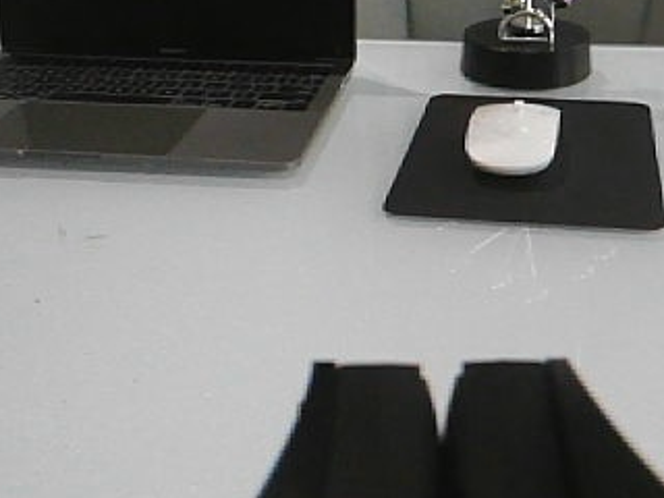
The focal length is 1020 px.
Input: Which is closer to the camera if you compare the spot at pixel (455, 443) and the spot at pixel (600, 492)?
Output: The spot at pixel (600, 492).
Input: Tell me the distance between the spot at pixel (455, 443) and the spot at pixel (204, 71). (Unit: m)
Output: 0.723 metres.
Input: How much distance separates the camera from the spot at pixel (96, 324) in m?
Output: 0.505 metres.
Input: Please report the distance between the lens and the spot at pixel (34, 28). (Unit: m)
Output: 0.865 metres.
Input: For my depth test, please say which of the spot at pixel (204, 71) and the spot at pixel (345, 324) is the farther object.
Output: The spot at pixel (204, 71).
